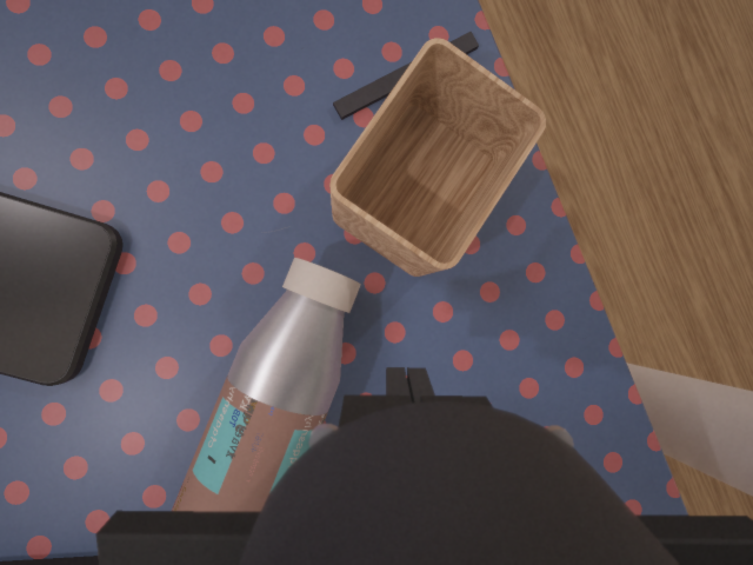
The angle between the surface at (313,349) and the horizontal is 28°.
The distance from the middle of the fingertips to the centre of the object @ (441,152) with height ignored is 8.5 centimetres.
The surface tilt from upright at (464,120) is 0°.
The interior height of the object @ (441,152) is 4.8 centimetres.
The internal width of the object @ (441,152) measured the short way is 5.1 centimetres.
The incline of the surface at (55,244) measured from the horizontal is 0°.
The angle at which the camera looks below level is 84°.
